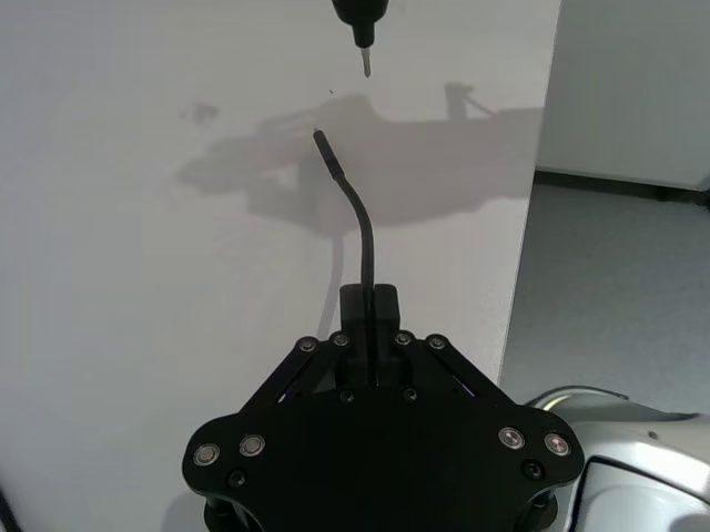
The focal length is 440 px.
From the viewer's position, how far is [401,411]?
11.0 cm

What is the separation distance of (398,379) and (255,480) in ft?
0.208

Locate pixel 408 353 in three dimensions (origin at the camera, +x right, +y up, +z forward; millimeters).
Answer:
(17, -31, 144)

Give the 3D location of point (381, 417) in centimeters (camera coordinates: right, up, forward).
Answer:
(0.6, -3.9, 10.8)

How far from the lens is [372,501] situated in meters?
0.089

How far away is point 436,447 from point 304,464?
3.0 centimetres

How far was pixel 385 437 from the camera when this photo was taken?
103 millimetres

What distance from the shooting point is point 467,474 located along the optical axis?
0.095 metres

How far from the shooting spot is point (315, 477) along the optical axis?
0.094 m

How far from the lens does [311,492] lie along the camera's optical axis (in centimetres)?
9.1

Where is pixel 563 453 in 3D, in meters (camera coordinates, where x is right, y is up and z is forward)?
(0.047, -0.045, 0.100)

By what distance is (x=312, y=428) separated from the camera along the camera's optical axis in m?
0.106

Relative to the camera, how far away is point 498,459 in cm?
9.8

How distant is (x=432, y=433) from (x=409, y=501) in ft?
0.059

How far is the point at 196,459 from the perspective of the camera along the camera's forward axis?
99mm
